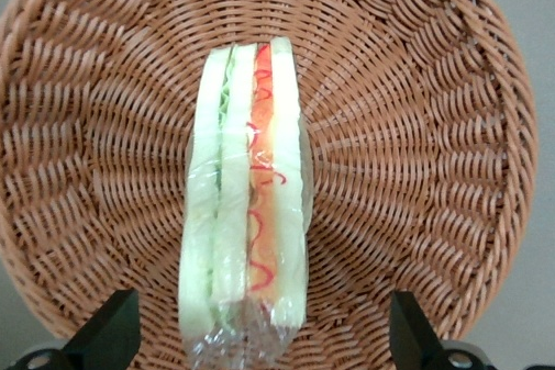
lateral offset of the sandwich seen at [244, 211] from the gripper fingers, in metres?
Left: 0.010 metres.
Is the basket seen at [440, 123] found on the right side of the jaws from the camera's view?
Yes.
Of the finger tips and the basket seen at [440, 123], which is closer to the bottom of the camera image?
The finger tips.
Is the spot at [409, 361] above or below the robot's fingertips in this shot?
Below.
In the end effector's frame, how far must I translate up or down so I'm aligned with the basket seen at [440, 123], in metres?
Up: 0.059 metres.
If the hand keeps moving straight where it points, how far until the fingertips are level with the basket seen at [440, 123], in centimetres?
10.4 centimetres.
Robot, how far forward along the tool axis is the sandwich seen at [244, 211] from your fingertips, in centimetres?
1.5 centimetres.
